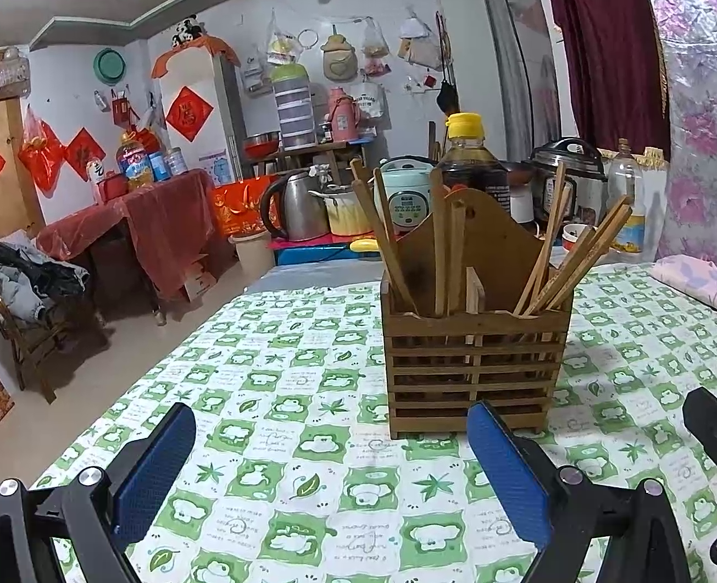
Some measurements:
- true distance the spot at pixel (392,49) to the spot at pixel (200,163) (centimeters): 163
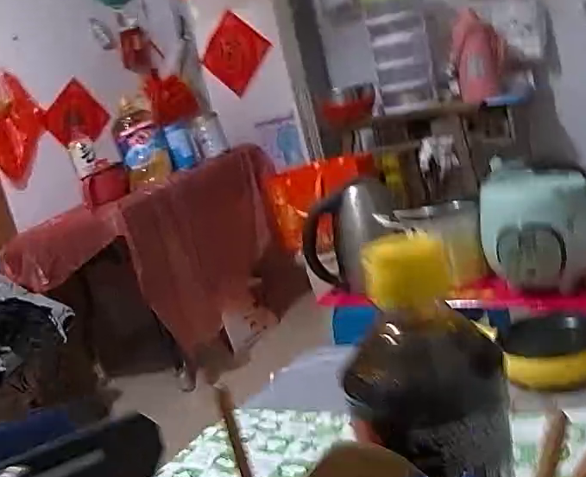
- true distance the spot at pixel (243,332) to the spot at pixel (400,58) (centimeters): 127
